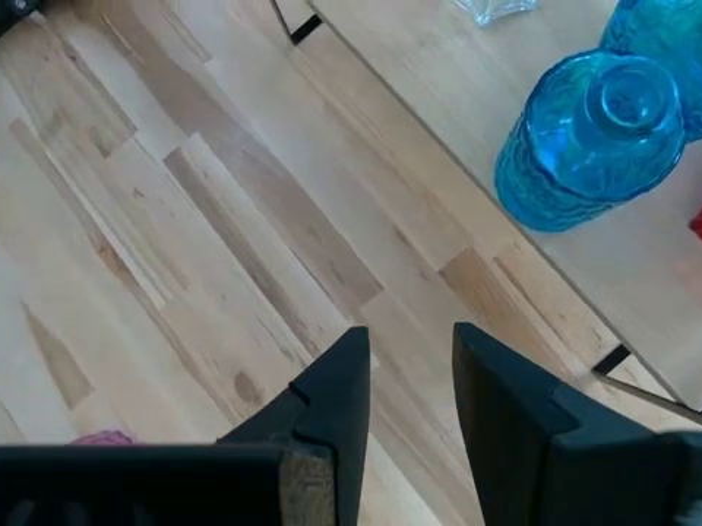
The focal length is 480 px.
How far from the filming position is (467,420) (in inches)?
3.59

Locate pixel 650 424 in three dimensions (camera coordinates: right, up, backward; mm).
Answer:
(246, -133, -380)

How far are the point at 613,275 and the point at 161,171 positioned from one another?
0.396 m

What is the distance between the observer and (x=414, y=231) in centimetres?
42.1

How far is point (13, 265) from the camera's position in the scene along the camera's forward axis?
47.4 centimetres

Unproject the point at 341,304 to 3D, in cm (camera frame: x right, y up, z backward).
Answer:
(-0.8, -3.7, -42.5)

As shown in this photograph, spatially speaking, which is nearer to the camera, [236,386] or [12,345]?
[236,386]

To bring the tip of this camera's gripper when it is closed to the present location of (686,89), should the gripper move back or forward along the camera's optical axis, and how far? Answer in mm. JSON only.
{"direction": "forward", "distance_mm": 71}

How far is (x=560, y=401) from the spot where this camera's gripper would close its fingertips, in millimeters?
44

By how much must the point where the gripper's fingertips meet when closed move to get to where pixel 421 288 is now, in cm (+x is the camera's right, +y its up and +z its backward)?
(4.8, -0.4, -30.7)

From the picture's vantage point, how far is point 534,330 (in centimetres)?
39.9

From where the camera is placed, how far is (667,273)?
252 millimetres

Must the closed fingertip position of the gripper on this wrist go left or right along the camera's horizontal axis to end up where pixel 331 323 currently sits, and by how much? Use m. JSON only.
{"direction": "left", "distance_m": 0.031}

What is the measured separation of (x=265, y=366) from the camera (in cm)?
42.9

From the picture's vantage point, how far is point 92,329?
17.95 inches

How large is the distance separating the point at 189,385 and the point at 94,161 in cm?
23.8

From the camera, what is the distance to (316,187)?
0.437m

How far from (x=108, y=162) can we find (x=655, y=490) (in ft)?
1.695

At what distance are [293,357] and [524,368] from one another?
36.3cm

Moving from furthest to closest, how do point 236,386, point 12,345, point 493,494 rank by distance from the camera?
point 12,345
point 236,386
point 493,494

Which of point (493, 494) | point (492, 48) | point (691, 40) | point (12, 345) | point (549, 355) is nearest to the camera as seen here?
point (493, 494)

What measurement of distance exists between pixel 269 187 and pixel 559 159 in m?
0.307

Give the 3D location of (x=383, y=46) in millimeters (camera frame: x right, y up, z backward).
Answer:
(20, 132, -287)

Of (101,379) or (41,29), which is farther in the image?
(41,29)

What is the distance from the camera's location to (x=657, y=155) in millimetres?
164

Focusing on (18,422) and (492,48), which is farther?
(18,422)
